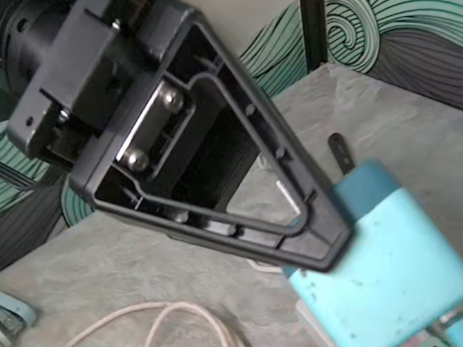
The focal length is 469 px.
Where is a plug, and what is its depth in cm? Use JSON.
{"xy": [392, 274], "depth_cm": 12.6}
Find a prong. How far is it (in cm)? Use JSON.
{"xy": [339, 153], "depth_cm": 64.7}
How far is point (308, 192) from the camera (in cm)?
13.3
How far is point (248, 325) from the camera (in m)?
0.512
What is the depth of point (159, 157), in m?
0.152
